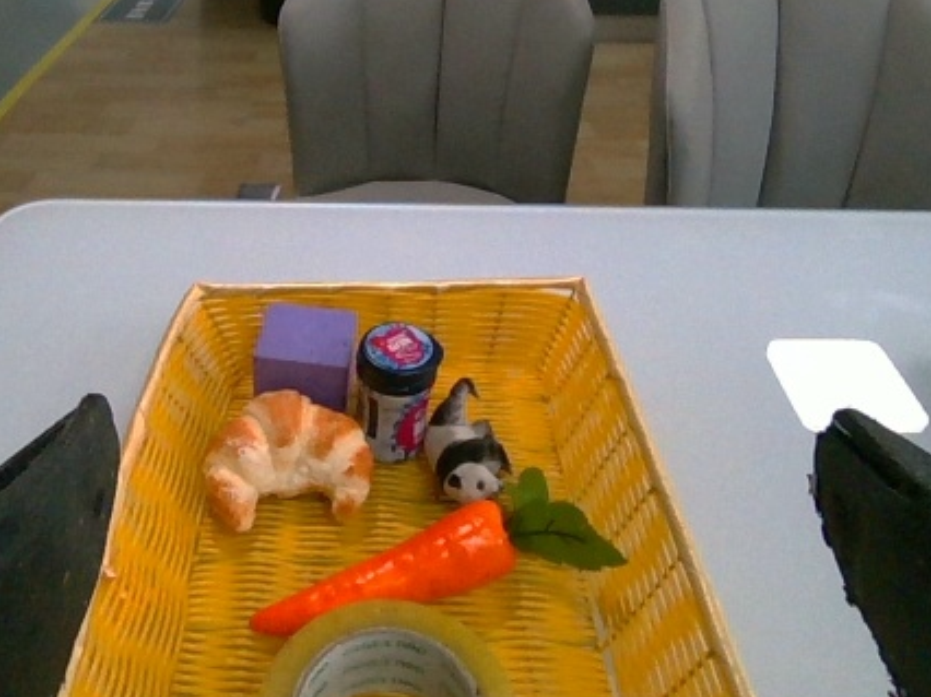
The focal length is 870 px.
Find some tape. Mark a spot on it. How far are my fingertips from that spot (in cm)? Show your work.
Where the fingertips would meet: pixel (455, 432), depth ~ 10.2 cm
Tape: pixel (368, 647), depth ~ 39.4 cm
Forward = object depth - fingertip depth = 39.4 - 10.2 = 29.2 cm
Right of the fingertips ~ -1.4 cm
Down from the fingertips ~ 16.0 cm
Total distance = sqrt(forward**2 + right**2 + down**2) = sqrt(29.2**2 + (-1.4)**2 + 16.0**2) = 33.3 cm
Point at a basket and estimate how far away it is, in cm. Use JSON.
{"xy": [621, 665], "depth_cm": 42.4}
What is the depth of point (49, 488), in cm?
8.3
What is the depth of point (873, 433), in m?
0.092
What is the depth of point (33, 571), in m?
0.080
